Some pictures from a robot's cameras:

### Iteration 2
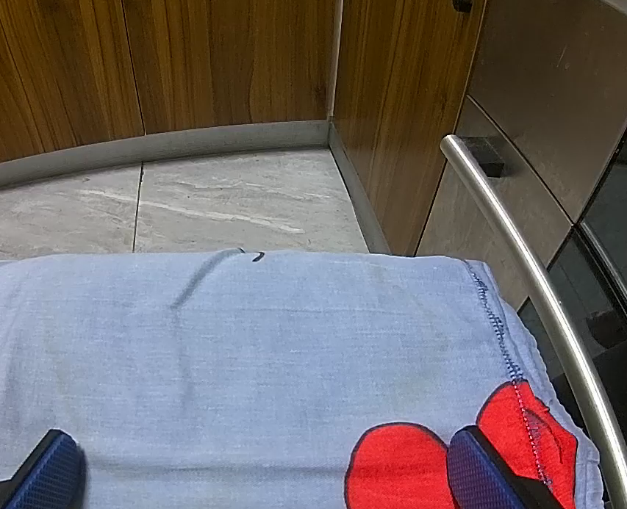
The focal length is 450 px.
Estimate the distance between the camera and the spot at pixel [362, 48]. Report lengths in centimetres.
approx. 72.3cm

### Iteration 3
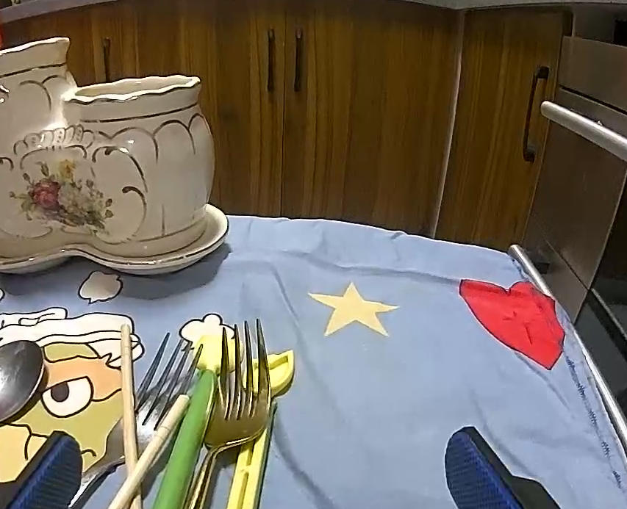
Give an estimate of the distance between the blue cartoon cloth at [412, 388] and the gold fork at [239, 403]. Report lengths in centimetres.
approx. 8.0cm
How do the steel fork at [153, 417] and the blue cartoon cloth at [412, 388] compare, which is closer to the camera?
the steel fork
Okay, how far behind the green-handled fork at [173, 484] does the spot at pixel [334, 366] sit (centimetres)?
approx. 7.4cm

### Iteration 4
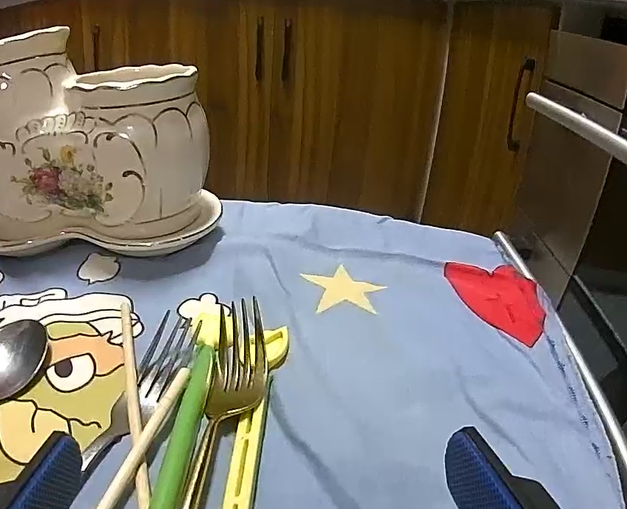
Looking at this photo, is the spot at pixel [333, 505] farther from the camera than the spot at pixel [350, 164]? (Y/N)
N
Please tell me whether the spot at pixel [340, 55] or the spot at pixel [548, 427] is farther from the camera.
the spot at pixel [340, 55]
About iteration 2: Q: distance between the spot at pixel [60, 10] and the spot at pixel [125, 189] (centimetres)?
approx. 42.9cm
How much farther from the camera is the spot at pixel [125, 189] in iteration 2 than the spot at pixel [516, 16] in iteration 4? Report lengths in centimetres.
32.2cm
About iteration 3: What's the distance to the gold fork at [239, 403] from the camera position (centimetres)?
approx. 17.8cm
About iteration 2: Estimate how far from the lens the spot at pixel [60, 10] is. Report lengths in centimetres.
approx. 65.6cm
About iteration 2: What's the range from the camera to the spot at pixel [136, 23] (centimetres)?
approx. 72.7cm
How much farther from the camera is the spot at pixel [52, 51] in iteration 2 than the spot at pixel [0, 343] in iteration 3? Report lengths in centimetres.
51.0cm
